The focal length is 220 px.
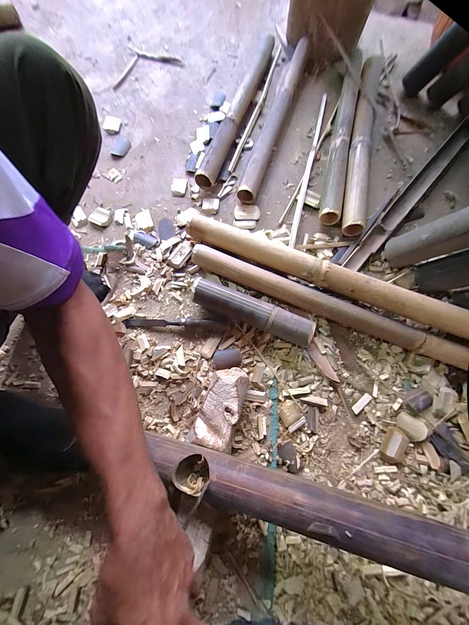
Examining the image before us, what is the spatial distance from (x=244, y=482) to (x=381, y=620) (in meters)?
0.331

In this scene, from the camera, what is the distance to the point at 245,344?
1.582ft

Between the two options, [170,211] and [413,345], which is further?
[170,211]

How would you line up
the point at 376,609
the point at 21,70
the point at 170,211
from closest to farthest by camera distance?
the point at 21,70
the point at 376,609
the point at 170,211

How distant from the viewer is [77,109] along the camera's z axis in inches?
10.78

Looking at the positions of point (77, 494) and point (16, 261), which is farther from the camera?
point (77, 494)

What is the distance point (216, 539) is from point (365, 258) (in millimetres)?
653

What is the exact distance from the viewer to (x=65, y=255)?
22.1 centimetres

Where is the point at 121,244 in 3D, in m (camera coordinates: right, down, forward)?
(-0.280, -0.169, 0.549)

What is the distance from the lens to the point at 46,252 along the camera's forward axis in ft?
0.653

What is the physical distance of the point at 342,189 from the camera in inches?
20.85

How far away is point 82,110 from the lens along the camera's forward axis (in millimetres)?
279

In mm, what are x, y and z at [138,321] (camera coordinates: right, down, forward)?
(-218, 20, 501)

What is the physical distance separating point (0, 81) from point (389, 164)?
799 mm

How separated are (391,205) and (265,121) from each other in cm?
44.2

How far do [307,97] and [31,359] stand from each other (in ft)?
3.438

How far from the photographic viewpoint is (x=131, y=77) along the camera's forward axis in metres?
0.737

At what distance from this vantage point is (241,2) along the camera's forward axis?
81.4 cm

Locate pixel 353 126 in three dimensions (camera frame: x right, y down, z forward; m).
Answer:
(0.323, -0.505, 0.599)

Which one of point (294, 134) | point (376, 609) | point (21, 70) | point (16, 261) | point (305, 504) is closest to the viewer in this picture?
point (16, 261)

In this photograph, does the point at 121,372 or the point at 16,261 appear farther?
the point at 121,372

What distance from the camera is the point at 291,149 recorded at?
63.6cm

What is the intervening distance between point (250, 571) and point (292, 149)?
0.959 meters
